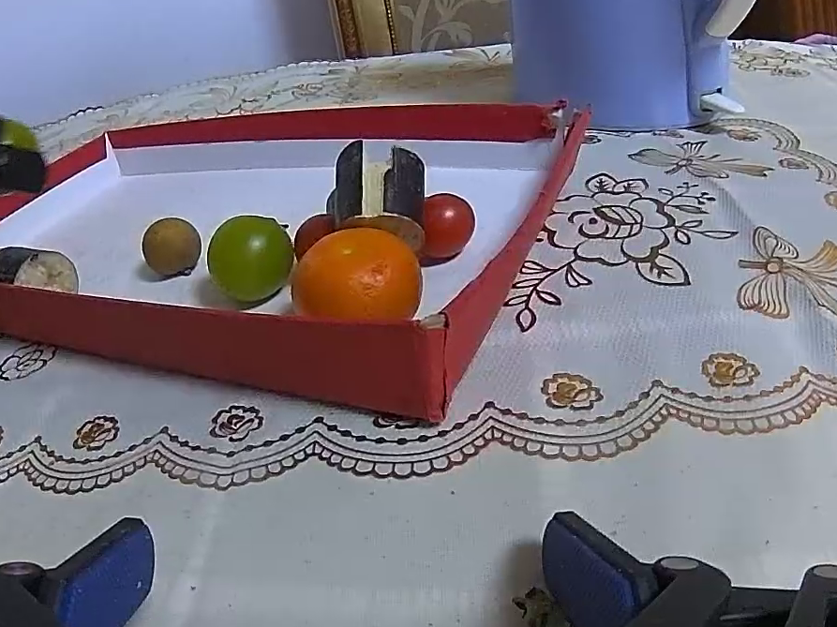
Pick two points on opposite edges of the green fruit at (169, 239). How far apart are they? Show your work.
Real span ≈ 2.6 cm
Edges: (164, 219), (178, 274)
Span in the image = √((178 − 164)² + (274 − 219)²) = 57 px
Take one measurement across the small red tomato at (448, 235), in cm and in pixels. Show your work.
Real span ≈ 2.6 cm
Edges: (448, 193), (448, 259)
Span in the image = 259 − 193 = 66 px
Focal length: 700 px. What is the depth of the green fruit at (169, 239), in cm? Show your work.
Depth = focal length × real span ÷ span in the image = 700 × 2.6 ÷ 57 = 31.9 cm
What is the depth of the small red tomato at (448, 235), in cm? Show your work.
Depth = focal length × real span ÷ span in the image = 700 × 2.6 ÷ 66 = 27.6 cm
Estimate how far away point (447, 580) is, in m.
0.159
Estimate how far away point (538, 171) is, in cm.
32.5
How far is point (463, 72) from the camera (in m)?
0.540
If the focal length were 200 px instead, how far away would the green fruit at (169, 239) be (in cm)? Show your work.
Depth = focal length × real span ÷ span in the image = 200 × 2.6 ÷ 57 = 9.1 cm
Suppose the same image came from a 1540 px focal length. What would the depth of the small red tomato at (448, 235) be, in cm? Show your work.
Depth = focal length × real span ÷ span in the image = 1540 × 2.6 ÷ 66 = 60.7 cm
